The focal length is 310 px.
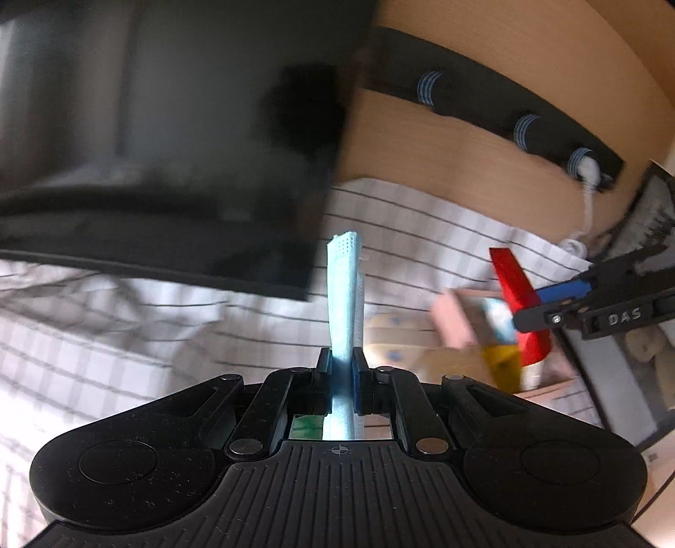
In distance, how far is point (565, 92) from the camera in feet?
1.060

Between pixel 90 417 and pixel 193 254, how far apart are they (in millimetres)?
220

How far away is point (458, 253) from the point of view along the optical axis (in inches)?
19.40

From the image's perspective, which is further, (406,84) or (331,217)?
(331,217)

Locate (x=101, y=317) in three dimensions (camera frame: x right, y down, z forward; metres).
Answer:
(-0.309, 0.051, 0.328)

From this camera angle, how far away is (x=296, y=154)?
0.266 metres

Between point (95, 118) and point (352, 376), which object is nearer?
point (352, 376)

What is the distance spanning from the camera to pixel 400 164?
1.377 feet

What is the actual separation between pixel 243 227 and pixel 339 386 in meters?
0.229

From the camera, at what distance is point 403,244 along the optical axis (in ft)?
1.552

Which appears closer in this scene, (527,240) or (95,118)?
(95,118)

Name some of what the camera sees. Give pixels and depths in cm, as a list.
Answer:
- checked cloth (127,320): 34.4 cm
- dark monitor (169,126): 23.0 cm

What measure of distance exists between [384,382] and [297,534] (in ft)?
0.212

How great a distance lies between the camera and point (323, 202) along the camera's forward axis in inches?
11.72

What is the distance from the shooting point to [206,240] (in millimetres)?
308

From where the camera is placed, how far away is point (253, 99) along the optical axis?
230 mm

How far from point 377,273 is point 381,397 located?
36.6 cm

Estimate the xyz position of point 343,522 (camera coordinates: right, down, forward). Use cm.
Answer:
(0.1, 4.1, 4.1)
